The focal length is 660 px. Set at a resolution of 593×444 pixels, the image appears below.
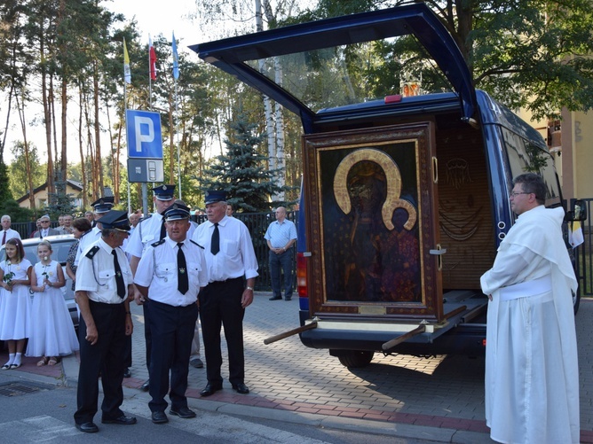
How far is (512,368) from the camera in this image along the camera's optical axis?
4.88m

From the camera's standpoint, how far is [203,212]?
22924 mm

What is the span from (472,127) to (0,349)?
784cm

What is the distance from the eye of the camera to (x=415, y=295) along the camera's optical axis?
6.17m

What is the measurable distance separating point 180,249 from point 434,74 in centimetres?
1280

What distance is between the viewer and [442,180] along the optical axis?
9.27 meters

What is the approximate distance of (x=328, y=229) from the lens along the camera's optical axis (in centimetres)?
658

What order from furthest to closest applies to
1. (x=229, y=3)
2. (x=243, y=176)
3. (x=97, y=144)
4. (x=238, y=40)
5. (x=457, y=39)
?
1. (x=97, y=144)
2. (x=229, y=3)
3. (x=457, y=39)
4. (x=243, y=176)
5. (x=238, y=40)

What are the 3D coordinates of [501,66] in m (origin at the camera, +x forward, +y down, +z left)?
(20.28, -4.75, -6.22)

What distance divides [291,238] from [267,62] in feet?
26.0

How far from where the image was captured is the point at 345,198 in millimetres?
6453

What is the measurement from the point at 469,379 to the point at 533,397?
2.52 meters

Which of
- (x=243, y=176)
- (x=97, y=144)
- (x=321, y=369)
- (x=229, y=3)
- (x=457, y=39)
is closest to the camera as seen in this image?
(x=321, y=369)

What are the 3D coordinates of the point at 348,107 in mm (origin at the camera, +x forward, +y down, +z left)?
(7130, -1228, -556)

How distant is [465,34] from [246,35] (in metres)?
16.4

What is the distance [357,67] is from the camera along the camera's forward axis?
9303mm

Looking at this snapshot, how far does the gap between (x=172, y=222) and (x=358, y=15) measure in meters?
2.46

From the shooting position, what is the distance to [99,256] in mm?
5939

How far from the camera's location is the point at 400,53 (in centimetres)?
1925

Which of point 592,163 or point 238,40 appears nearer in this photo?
point 238,40

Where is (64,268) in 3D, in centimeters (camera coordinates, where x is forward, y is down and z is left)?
(997, 71, 350)

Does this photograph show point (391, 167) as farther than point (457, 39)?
No

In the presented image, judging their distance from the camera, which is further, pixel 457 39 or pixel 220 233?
pixel 457 39
